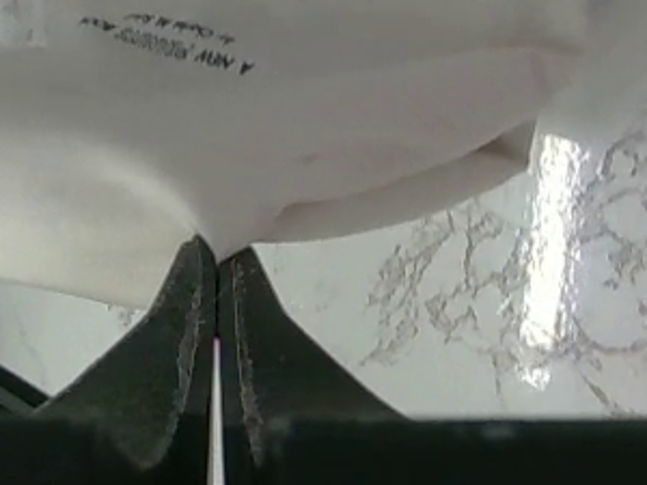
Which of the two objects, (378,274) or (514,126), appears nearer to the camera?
(514,126)

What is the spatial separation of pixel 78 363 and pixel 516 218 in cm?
28.7

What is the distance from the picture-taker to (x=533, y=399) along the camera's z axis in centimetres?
31.3

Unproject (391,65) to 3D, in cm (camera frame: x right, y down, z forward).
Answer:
(1.8, -4.9, 23.1)

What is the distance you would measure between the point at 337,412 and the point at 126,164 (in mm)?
104

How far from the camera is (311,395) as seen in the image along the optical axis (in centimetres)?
8.5

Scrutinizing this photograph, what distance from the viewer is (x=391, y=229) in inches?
12.99

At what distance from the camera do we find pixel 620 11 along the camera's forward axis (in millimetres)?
260

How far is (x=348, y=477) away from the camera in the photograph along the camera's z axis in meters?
0.034

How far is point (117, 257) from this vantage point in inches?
6.67

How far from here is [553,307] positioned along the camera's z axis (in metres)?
0.299

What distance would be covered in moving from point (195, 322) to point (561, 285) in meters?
0.212

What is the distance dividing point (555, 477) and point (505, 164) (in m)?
0.211

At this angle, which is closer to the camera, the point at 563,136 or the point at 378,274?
the point at 563,136

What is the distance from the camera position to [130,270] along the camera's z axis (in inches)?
6.62

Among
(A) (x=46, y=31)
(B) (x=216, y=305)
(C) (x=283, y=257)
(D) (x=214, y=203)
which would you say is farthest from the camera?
(A) (x=46, y=31)

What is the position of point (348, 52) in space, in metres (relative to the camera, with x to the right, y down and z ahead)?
(0.007, -0.056, 0.245)

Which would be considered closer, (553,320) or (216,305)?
(216,305)

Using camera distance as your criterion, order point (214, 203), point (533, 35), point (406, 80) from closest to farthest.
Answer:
point (214, 203), point (406, 80), point (533, 35)

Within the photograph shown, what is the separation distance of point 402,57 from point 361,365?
15.5 centimetres

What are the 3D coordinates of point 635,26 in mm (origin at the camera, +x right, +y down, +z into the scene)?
(94, -65, 259)

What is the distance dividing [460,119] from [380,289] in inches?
5.40

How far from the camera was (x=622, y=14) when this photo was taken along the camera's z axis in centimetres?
26.0
